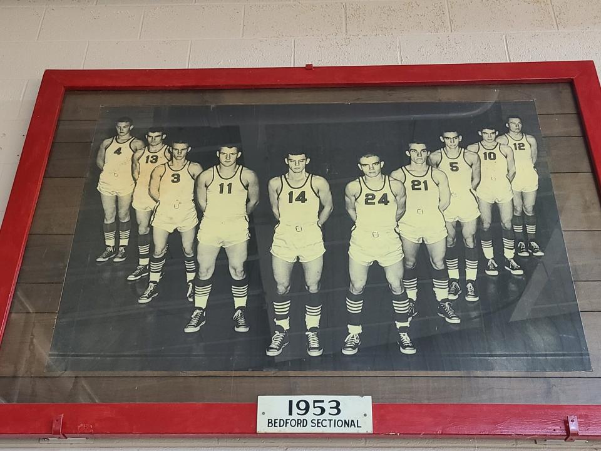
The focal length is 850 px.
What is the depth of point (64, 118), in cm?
308.2
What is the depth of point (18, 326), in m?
2.696
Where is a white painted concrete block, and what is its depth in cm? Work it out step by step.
Position in the image: (452, 48)
Opposite edges: (400, 49), (504, 48)
Size in pixels = √((504 - 400)² + (49 - 48)²) = 104 px
Physical size ≈ 39.5 cm
Distance from the camera = focal length × physical size / size in pixels = 850 × 39.5 / 104 = 322.8 cm
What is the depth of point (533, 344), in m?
2.637
